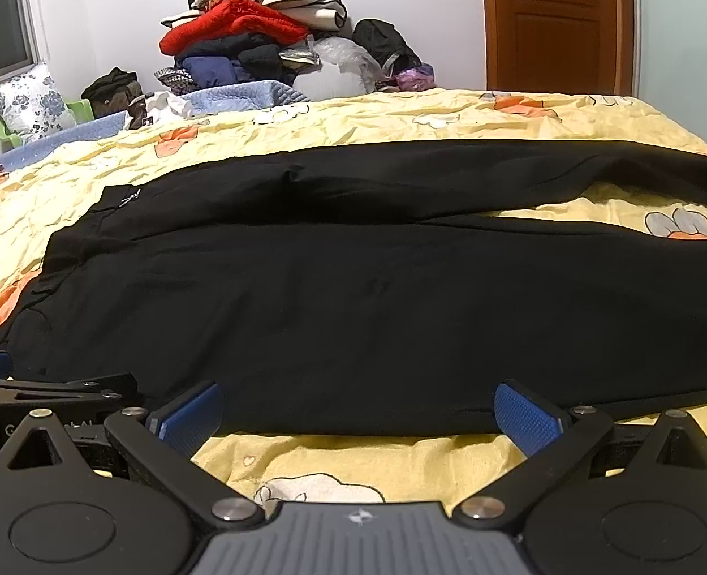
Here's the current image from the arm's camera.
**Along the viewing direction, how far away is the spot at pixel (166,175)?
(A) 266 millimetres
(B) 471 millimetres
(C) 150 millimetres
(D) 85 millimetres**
B

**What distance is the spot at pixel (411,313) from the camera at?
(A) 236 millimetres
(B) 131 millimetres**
A

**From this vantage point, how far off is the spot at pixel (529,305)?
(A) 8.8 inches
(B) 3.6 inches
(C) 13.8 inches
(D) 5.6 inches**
A

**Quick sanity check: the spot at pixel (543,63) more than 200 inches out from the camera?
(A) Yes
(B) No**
B

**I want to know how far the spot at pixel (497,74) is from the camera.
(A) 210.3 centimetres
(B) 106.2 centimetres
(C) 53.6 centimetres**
A

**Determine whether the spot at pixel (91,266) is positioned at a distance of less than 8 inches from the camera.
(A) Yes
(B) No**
B

